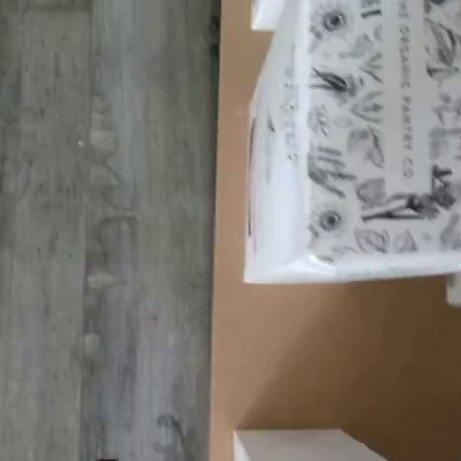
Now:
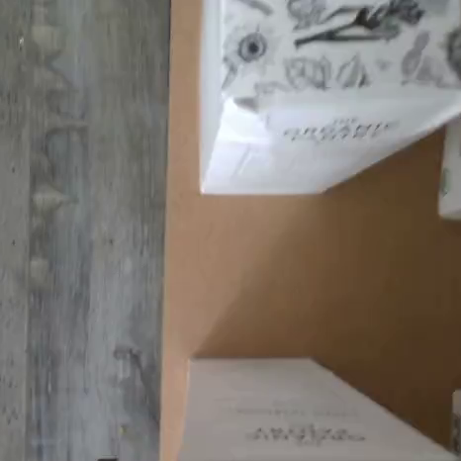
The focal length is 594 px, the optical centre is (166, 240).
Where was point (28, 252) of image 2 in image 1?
[82, 329]
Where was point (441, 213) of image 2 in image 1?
[449, 300]
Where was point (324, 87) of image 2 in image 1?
[384, 251]
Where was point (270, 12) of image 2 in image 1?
[343, 195]
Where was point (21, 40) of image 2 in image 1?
[80, 142]
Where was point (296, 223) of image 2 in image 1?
[327, 310]
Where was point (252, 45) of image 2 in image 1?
[331, 218]
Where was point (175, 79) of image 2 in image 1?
[221, 186]
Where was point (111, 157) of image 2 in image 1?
[156, 244]
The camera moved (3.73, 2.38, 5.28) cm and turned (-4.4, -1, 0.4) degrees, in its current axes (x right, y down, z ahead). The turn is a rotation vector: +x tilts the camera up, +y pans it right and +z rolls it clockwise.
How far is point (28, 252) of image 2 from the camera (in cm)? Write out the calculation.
In image 1: (82, 329)
Lens distortion: small
With the camera's turn undone = (82, 329) rotated by (4.4, 1, -0.4) degrees = (94, 283)
Shift in x = 94 - 28 = 66 px
Pixels from centre = 94 - 166 = -72 px
Depth = (focal length · move right - pixels from centre · move ahead) / shift = (594 · 3.73 - (-72) · 5.28) / 66 = (2215.62 - (-380.16)) / 66 = 2595.78 / 66 = 39.3 cm
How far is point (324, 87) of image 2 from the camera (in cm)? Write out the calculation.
In image 1: (384, 251)
Lens distortion: small
With the camera's turn undone = (384, 251) rotated by (4.4, 1, -0.4) degrees = (396, 204)
Shift in y = 204 - 87 = 117 px
Pixels from centre = 204 - 240 = -36 px
Depth = (focal length · move down - pixels from centre · move ahead) / shift = (594 · 2.38 - (-36) · 5.28) / 117 = (1413.72 - (-190.08)) / 117 = 1603.8 / 117 = 13.7 cm
